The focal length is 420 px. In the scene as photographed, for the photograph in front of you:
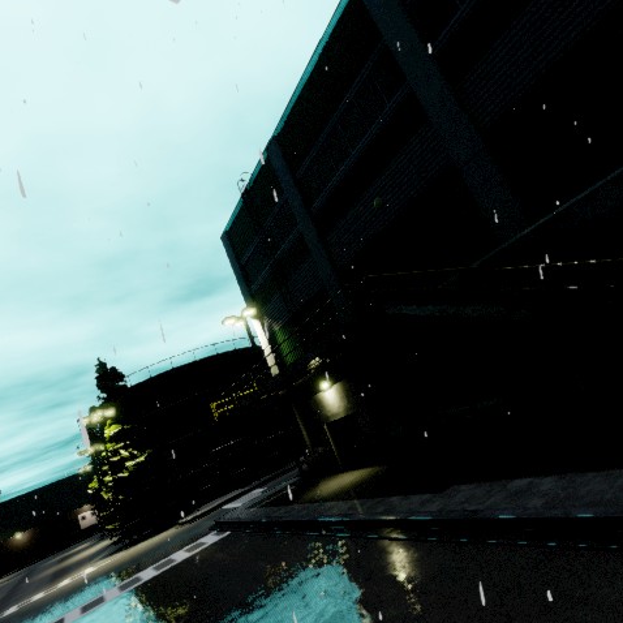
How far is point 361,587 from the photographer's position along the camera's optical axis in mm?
8117

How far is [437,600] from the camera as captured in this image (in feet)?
21.1

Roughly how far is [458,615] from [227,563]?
10.9m

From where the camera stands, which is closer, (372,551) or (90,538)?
(372,551)

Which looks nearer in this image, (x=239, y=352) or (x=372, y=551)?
(x=372, y=551)

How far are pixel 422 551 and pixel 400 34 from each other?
44.0 ft

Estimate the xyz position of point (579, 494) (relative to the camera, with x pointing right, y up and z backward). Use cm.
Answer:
(454, -307, -688)

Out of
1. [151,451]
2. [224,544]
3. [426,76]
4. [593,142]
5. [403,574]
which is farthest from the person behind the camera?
[151,451]

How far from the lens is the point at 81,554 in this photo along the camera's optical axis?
158 ft

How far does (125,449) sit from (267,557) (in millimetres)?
25950

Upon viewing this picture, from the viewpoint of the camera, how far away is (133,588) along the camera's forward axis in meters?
17.8

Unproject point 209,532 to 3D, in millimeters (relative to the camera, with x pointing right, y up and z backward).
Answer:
(-5251, -11489, -23082)

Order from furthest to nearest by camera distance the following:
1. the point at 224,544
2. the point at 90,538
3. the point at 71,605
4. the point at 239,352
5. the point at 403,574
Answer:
the point at 90,538 > the point at 239,352 > the point at 71,605 > the point at 224,544 > the point at 403,574

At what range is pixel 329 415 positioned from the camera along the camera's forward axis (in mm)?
20254

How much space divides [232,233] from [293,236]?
6.77m

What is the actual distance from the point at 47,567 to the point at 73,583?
30974 mm

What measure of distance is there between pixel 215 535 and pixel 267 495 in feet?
12.6

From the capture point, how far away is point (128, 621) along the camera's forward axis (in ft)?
44.1

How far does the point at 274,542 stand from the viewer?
14508mm

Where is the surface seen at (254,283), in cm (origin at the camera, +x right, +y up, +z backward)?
(-315, 171, -2416)

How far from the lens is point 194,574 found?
15386 millimetres

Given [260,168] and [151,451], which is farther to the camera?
[151,451]

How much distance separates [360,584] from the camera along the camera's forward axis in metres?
8.25
